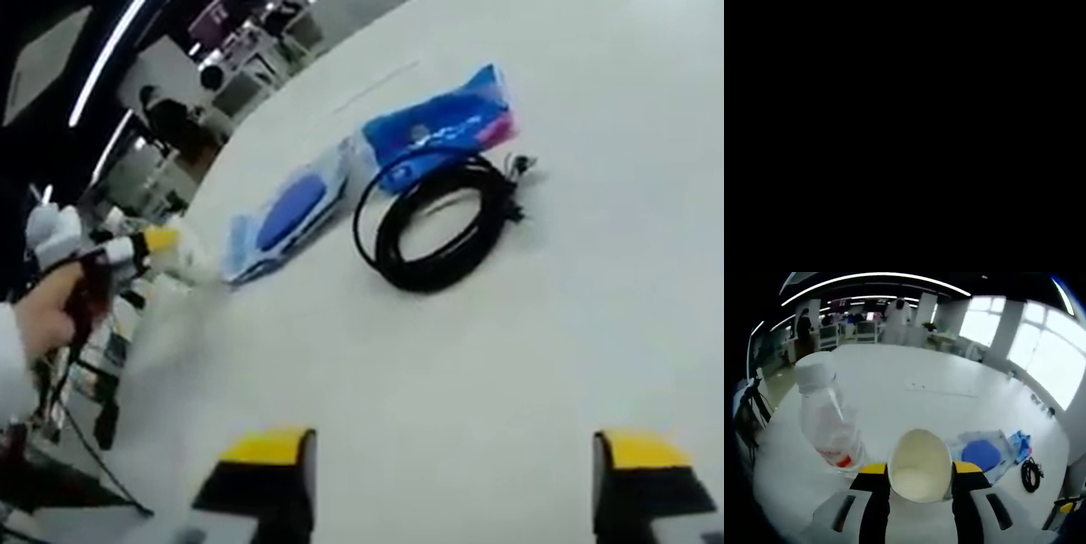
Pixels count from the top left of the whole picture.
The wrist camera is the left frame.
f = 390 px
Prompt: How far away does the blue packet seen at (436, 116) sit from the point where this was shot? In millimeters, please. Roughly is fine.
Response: 313

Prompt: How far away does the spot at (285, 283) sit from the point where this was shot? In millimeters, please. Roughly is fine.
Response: 361

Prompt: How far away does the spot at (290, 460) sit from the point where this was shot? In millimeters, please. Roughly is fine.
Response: 94

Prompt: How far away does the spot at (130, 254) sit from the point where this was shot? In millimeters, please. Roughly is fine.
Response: 365

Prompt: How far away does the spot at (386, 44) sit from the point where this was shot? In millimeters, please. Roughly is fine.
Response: 666

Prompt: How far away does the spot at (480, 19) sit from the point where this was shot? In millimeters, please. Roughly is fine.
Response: 461

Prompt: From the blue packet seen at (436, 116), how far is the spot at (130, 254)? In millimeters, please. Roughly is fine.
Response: 346

